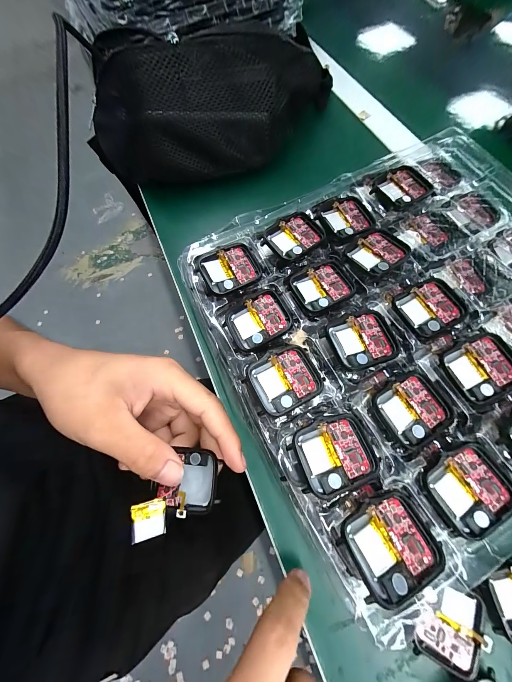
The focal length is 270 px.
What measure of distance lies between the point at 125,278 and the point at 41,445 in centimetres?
91.5

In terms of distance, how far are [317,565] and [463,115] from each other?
1.172 m

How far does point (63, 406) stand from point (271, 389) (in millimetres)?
130

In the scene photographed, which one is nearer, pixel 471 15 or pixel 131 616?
pixel 131 616

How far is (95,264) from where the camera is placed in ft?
3.635

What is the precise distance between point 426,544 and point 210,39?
41.8 cm

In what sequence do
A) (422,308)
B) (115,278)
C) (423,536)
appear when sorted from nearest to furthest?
(423,536), (422,308), (115,278)

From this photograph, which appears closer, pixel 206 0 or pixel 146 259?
pixel 206 0

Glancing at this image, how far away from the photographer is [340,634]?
0.182 metres

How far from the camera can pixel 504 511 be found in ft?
0.491

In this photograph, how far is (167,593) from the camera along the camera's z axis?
0.326m

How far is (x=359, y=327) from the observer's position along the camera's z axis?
18.4 centimetres

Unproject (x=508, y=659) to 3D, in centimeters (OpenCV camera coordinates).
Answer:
(14.8, 18.5, 17.1)

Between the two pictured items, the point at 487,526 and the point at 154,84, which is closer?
the point at 487,526

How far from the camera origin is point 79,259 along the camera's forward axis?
1.111m

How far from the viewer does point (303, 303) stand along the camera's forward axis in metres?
0.197

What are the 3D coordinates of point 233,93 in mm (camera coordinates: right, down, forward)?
(-23, -249, 249)

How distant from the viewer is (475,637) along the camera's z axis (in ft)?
0.556

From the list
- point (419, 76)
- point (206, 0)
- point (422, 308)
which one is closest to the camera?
point (422, 308)

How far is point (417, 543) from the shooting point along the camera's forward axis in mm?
144

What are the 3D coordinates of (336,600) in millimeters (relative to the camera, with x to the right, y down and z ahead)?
(53, 169, 188)

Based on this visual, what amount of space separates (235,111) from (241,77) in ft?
0.103

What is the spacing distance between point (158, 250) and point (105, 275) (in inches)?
9.39
